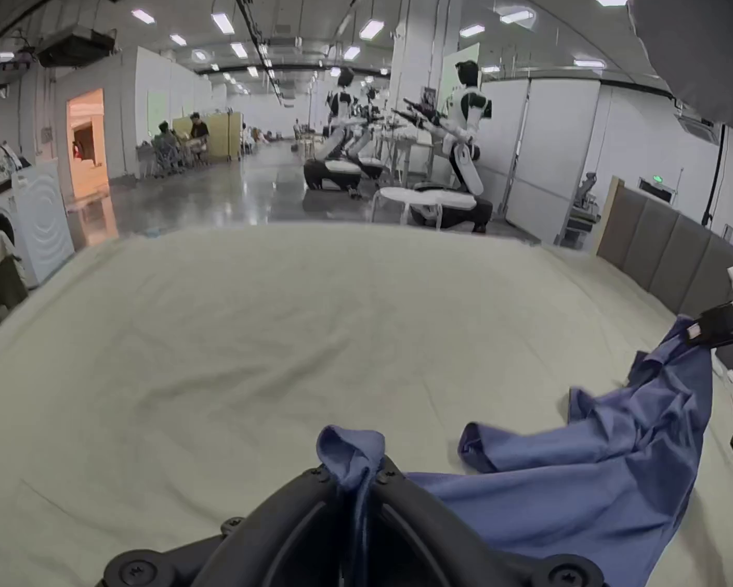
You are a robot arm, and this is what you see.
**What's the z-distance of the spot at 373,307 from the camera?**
0.477 m

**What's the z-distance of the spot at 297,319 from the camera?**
0.427 m

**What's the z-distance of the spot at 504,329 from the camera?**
0.469 m

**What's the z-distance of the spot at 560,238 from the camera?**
2.484 m

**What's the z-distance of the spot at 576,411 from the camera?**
0.295 m

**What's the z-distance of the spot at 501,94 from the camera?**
3.012 m

